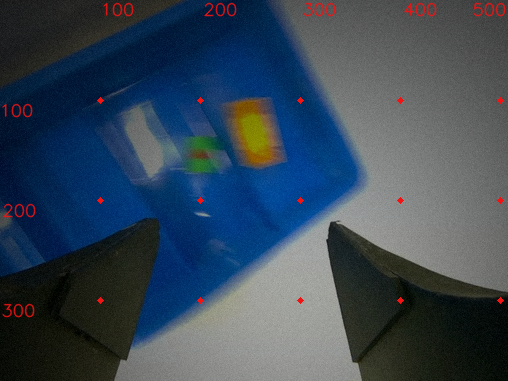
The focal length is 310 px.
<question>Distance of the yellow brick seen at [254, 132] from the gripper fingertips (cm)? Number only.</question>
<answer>18</answer>
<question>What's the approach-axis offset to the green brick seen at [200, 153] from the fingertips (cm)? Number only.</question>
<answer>12</answer>
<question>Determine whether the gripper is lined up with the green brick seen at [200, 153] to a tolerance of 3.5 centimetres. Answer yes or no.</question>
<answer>no</answer>
